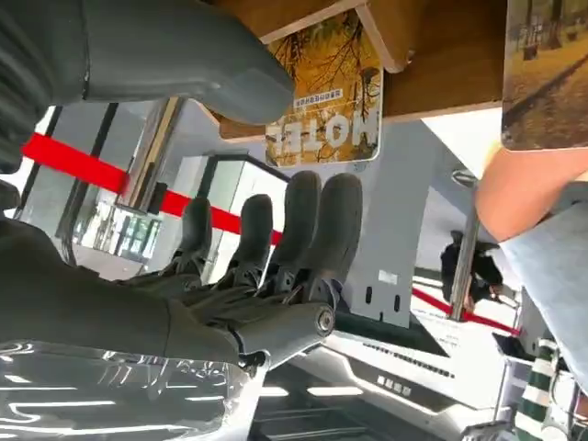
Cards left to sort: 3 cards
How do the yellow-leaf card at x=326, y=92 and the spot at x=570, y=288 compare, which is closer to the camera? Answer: The yellow-leaf card at x=326, y=92.
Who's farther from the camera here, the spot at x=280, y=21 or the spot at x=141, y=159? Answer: The spot at x=141, y=159.
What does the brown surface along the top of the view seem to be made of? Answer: Wood
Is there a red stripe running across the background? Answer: Yes, a red stripe runs across the background.
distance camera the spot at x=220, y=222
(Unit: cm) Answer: 97.1cm.
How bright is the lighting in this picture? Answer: Bright, with strong light in the background
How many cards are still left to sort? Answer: There are 3 cards left to sort.
